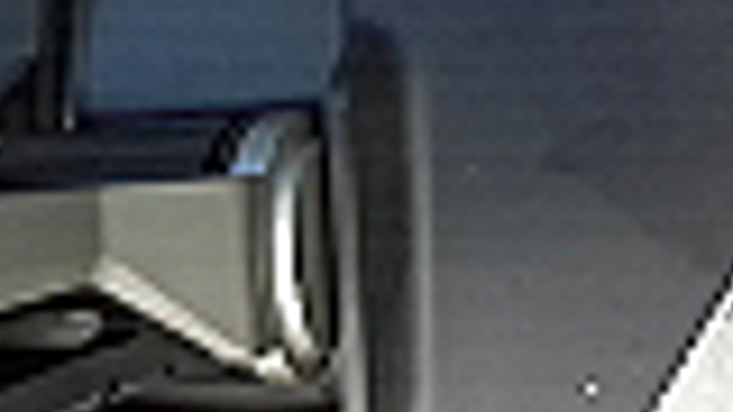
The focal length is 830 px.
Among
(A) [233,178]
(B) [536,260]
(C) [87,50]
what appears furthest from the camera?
(C) [87,50]

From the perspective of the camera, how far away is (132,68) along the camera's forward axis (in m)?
0.461

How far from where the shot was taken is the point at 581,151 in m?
0.385

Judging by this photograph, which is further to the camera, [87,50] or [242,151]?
[87,50]

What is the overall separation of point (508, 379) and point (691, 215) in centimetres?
11.3

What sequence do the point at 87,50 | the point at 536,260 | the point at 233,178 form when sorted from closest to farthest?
the point at 233,178 < the point at 536,260 < the point at 87,50

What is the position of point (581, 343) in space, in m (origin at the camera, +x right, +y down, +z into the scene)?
(0.100, 0.064, 0.383)

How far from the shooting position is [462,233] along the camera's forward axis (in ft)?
1.290

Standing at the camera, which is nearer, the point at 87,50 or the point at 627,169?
the point at 627,169

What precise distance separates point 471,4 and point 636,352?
18.1cm

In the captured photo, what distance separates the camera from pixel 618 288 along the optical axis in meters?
0.380

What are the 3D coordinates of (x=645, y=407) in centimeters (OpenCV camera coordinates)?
(12.7, 9.2, 37.7)

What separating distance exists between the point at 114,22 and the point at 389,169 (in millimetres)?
189

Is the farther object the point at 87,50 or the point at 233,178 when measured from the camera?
the point at 87,50

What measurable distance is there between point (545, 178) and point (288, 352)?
0.143 m

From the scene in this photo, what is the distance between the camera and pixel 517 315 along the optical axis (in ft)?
1.275

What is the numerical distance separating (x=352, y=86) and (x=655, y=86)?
0.141 meters

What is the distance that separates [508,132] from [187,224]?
0.165m

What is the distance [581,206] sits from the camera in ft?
1.260

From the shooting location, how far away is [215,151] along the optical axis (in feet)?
1.144

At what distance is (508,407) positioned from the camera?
39.0 centimetres

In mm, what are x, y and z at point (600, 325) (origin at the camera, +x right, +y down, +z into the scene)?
(108, 55, 381)

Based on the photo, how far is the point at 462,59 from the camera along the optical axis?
0.396 m
